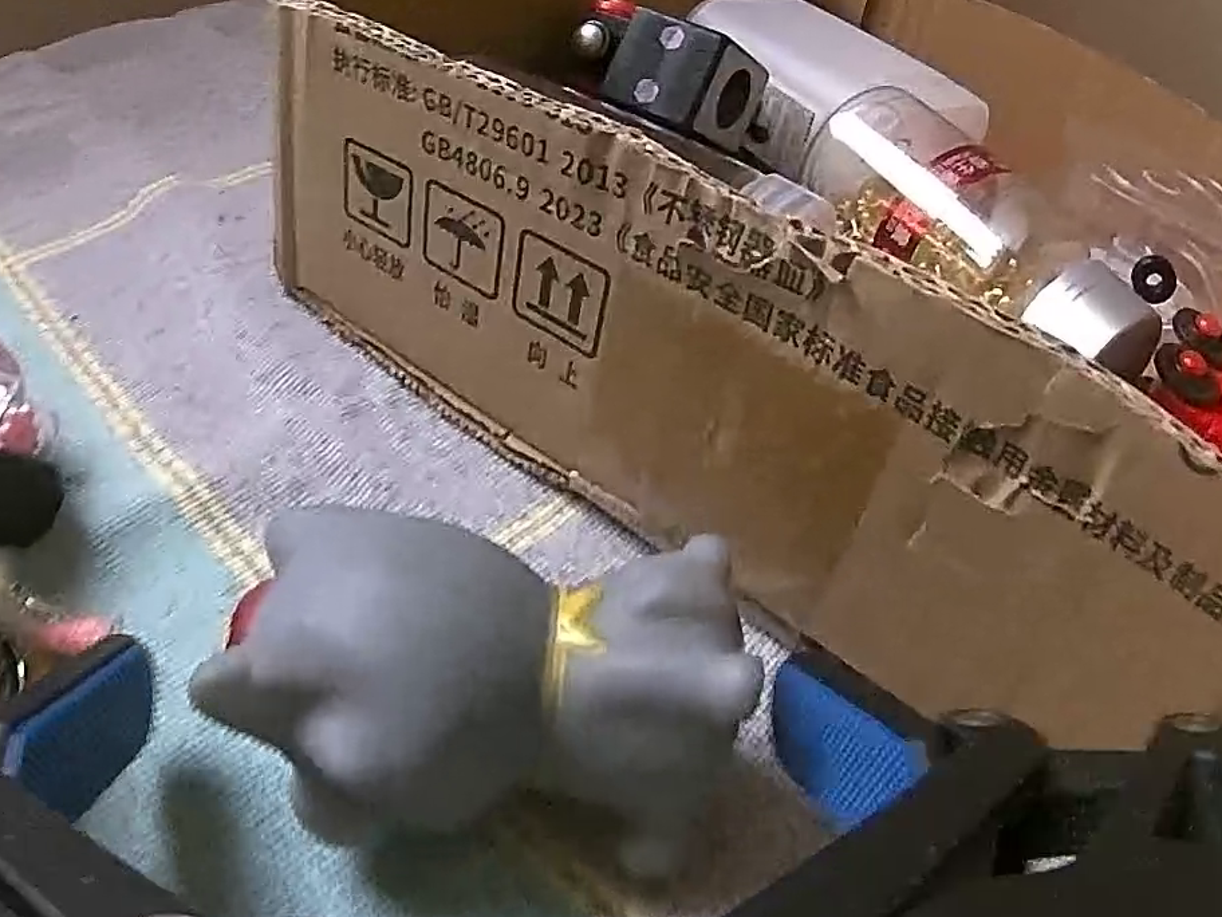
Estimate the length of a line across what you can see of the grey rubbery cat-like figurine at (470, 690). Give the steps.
Real size ≈ 6.6 cm
Edges: (198, 669), (747, 713)
Size in pixels = sqrt((747 - 198)^2 + (713 - 669)^2) = 551 px
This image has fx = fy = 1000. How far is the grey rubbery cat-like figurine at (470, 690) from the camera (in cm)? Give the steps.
Depth = focal length * real size / size in pixels = 1000 * 6.6 / 551 = 12.0 cm
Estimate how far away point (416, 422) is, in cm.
22.0
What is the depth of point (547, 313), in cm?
18.7
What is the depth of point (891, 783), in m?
0.099
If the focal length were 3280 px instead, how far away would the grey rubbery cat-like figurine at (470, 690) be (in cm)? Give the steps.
Depth = focal length * real size / size in pixels = 3280 * 6.6 / 551 = 39.3 cm
